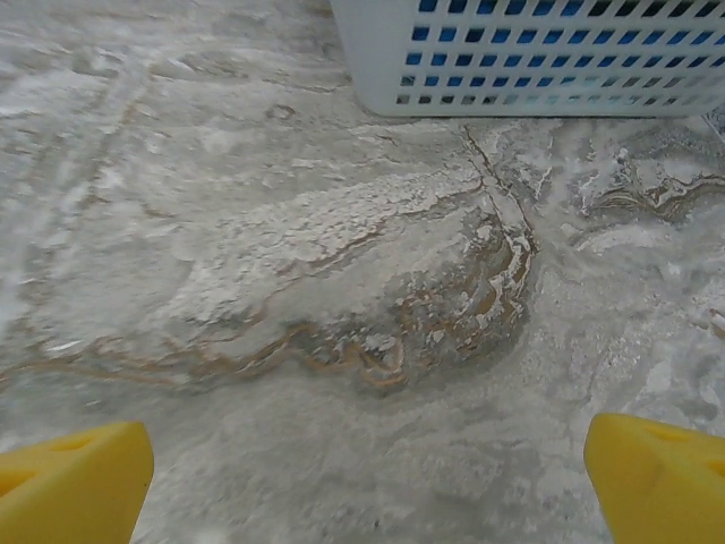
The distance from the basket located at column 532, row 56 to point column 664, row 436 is 15.8 cm.
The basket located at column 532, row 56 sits 18.1 cm from the camera.
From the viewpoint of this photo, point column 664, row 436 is 7.9 cm away.
